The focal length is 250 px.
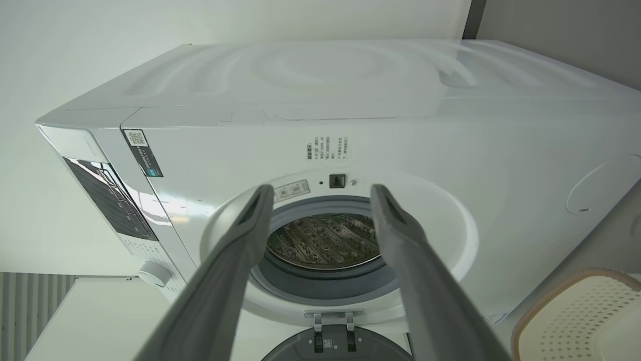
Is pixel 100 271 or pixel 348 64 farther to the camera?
pixel 100 271

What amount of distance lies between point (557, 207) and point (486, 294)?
262 mm

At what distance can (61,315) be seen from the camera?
3.988ft

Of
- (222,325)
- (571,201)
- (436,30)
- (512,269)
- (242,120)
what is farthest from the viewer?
(436,30)

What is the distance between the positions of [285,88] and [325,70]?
115mm

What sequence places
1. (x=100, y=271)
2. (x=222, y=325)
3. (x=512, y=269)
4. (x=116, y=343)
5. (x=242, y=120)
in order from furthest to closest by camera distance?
(x=100, y=271)
(x=116, y=343)
(x=512, y=269)
(x=242, y=120)
(x=222, y=325)

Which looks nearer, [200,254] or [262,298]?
[200,254]

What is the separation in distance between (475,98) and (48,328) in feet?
6.523

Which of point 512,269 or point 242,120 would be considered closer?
point 242,120

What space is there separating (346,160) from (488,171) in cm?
18.4

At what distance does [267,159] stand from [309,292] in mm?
392

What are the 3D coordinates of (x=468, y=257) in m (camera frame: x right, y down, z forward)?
(0.268, 0.143, 0.434)

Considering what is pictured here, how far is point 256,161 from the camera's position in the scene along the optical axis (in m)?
0.288

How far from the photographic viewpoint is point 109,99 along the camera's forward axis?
31.2 cm

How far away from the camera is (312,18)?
0.696 metres

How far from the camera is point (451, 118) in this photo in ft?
0.872

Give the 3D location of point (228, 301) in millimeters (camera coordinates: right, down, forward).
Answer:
(-25, 34, 66)

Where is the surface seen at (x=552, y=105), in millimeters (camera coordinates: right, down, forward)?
(283, -88, 287)

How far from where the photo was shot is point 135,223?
0.361 meters

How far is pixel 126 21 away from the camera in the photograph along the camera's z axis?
665mm

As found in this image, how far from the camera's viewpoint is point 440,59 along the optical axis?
0.493m

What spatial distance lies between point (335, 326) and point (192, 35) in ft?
2.849

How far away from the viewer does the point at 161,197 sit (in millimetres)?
324
